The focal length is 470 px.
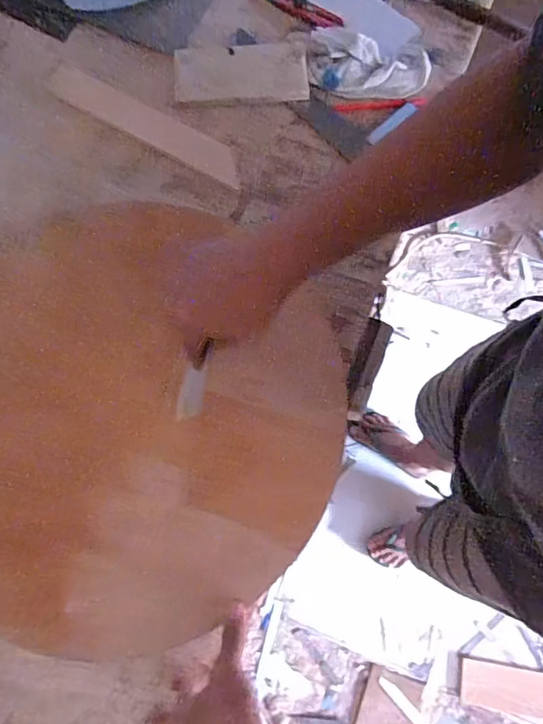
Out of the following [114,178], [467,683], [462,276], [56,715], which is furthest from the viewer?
[462,276]

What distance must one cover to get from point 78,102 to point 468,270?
1169 mm

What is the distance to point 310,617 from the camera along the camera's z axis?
1221 mm

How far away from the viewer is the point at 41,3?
2.218ft

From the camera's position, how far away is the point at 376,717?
1.15 meters

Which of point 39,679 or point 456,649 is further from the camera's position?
point 456,649

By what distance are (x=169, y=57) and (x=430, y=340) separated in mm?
1004

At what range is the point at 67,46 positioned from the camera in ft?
2.21

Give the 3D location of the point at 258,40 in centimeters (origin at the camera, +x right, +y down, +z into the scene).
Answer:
(-1.7, -44.4, 64.4)

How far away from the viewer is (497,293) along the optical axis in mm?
1386

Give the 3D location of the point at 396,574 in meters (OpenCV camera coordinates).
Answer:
(0.329, 0.557, 1.230)

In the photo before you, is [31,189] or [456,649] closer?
[31,189]

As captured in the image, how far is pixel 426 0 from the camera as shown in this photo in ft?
2.21

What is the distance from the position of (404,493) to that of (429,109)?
944 mm

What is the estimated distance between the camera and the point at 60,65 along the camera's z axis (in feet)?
2.17

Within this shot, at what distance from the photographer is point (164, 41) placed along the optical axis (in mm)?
670

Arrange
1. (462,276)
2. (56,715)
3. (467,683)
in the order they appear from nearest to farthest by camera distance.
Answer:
(56,715), (467,683), (462,276)

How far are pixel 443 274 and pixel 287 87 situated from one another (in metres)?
0.93

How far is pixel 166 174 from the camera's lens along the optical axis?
0.63 metres

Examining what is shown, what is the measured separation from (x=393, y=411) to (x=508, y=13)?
3.091ft

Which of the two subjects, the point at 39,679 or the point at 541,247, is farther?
the point at 541,247

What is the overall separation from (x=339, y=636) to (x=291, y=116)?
1.20 meters

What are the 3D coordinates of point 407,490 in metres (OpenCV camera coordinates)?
(0.368, 0.346, 1.256)
